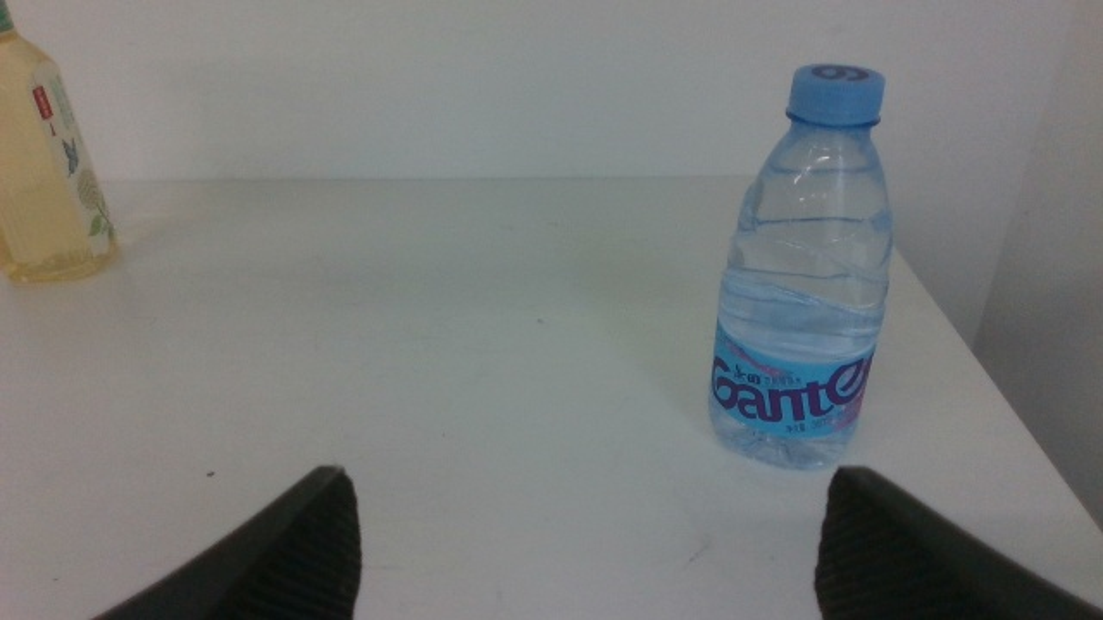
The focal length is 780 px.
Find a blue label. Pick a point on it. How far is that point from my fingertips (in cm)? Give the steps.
Where the fingertips would meet: at (594, 516), depth ~ 11.9 cm
Blue label: at (795, 398), depth ~ 31.5 cm
Forward = object depth - fingertip depth = 31.5 - 11.9 = 19.6 cm
Right of the fingertips ~ 9.2 cm
Down from the fingertips ~ 0.5 cm
Distance = sqrt(forward**2 + right**2 + down**2) = sqrt(19.6**2 + 9.2**2 + 0.5**2) = 21.7 cm
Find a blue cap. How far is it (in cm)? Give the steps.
Location: (836, 93)
Edge pixels: (791, 87), (881, 102)
Apparent size = sqrt((881 - 791)**2 + (102 - 87)**2) = 91 px
Actual size ~ 3.0 cm
Depth = focal length * actual size / apparent size = 780 * 3.0 / 91 = 25.7 cm
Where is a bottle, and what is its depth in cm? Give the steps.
Location: (805, 274)
Edge pixels: (778, 466), (835, 65)
Apparent size = sqrt((835 - 778)**2 + (466 - 65)**2) = 405 px
Actual size ~ 16.7 cm
Depth = focal length * actual size / apparent size = 780 * 16.7 / 405 = 32.2 cm
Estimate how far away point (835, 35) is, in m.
0.585
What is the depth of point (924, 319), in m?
0.458
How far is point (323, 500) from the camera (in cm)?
10.2
